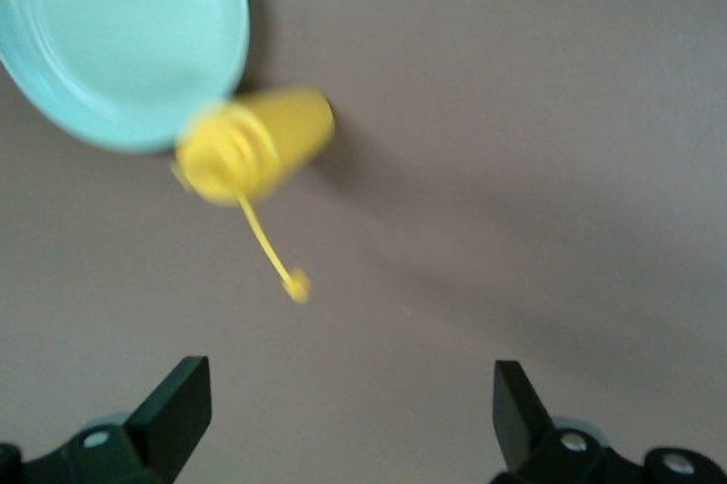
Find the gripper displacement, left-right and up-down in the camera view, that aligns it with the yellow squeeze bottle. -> Left by 5.3 centimetres and up by 7.6 centimetres.
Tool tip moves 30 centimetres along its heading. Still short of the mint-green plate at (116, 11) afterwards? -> No.
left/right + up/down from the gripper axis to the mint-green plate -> Left by 18.6 centimetres and up by 17.1 centimetres.
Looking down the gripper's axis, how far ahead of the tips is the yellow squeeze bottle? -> 6.8 centimetres.
